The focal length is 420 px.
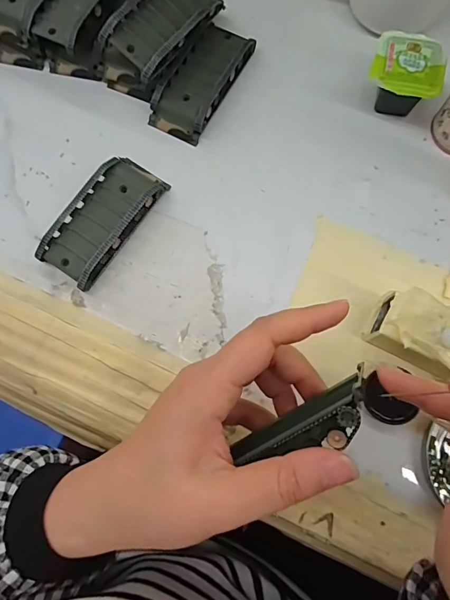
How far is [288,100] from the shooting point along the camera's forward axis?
335mm

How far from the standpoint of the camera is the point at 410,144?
318 millimetres

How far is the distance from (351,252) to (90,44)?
0.827 ft

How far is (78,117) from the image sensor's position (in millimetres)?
330

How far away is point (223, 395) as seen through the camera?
0.187m

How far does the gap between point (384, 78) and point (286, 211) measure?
11.0 cm

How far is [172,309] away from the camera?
0.292m

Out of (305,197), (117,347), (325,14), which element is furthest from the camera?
(325,14)

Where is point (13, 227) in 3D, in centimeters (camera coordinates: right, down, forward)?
(-15.6, -5.3, 31.1)

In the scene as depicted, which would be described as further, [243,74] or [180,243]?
[243,74]

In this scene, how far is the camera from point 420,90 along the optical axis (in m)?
0.288

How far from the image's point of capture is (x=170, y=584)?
24.3 cm

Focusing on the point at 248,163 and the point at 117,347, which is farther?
the point at 248,163

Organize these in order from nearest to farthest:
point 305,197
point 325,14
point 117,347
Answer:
point 117,347 < point 305,197 < point 325,14

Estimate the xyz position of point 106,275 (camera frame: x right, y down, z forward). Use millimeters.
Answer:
(-84, -17, 299)

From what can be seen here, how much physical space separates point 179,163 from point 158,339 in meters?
0.135

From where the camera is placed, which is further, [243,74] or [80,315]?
[243,74]

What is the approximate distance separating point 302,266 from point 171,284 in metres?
0.093

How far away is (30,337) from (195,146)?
183 millimetres

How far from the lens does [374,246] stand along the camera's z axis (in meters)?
0.301

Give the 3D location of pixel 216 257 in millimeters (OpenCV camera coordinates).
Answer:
(-6, -30, 301)

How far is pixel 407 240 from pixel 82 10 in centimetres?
29.2

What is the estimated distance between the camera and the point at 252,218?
0.308m
